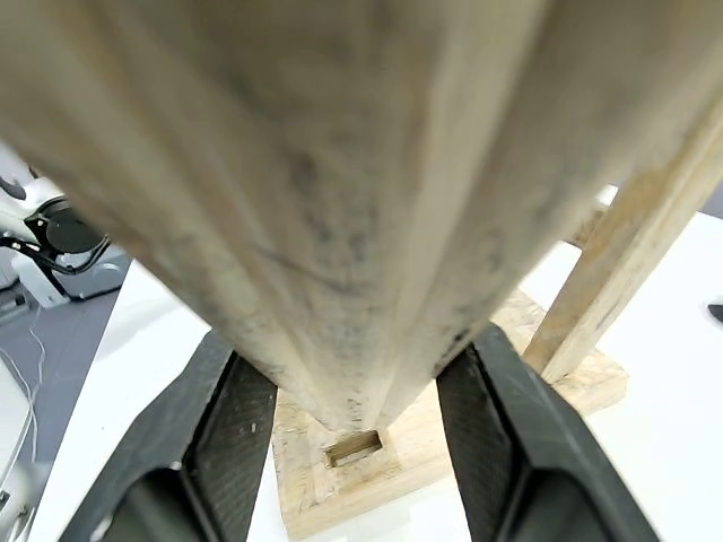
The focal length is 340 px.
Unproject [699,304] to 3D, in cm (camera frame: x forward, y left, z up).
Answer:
(28.5, -28.6, -0.9)

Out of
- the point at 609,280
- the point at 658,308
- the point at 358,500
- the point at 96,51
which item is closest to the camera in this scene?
the point at 96,51

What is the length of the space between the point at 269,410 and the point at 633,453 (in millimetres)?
238

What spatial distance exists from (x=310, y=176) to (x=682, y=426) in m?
0.293

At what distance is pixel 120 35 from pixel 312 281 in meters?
0.029

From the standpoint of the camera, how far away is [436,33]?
0.026 m

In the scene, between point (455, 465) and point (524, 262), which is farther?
point (455, 465)

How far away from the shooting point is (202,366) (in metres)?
0.067

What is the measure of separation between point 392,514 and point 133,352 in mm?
317

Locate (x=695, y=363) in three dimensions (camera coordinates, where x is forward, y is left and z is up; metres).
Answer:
(0.246, -0.244, -0.051)

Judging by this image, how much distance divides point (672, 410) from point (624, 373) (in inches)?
1.76

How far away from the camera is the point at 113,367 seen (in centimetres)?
35.9

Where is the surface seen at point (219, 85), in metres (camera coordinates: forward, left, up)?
(0.029, 0.011, 0.017)

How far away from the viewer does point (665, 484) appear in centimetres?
19.2

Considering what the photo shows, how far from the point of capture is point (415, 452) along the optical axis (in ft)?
0.668

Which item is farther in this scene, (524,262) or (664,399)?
(664,399)

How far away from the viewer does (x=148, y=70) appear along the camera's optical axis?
28mm

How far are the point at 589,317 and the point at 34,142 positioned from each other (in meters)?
0.188

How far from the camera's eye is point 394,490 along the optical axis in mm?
206

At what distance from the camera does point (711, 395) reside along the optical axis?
225mm

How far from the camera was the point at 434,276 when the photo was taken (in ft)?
0.155

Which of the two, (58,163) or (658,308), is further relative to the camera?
(658,308)

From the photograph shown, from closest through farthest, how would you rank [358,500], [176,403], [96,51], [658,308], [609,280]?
[96,51] < [176,403] < [609,280] < [358,500] < [658,308]
